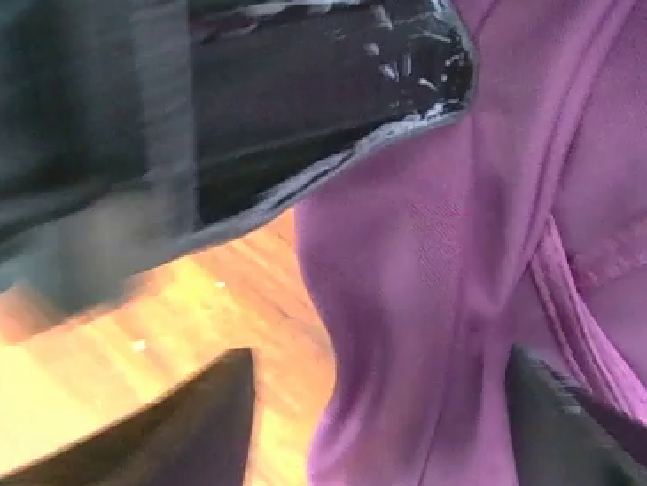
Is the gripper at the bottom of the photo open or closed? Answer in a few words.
It is open
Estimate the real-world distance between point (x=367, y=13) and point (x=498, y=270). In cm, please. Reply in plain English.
Between point (x=367, y=13) and point (x=498, y=270), the distance is 6.5 centimeters.
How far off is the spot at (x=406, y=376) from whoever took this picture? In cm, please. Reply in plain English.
The picture puts the spot at (x=406, y=376) at a depth of 15.6 centimeters.
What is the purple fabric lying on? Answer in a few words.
A wooden surface
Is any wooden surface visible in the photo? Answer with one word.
Yes
